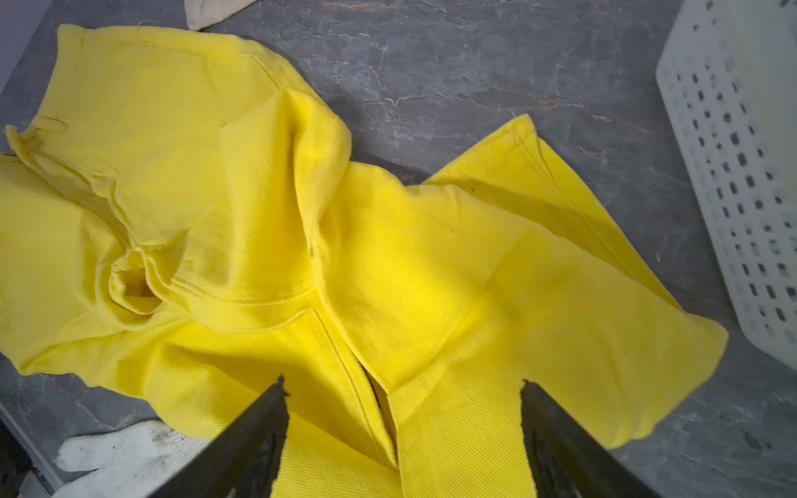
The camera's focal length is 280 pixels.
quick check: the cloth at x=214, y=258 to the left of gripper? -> yes
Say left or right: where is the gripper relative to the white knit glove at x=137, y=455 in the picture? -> right
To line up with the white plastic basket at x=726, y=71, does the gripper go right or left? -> right
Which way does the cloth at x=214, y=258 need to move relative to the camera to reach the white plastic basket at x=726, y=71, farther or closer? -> closer
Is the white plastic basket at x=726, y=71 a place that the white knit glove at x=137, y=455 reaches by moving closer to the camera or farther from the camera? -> closer
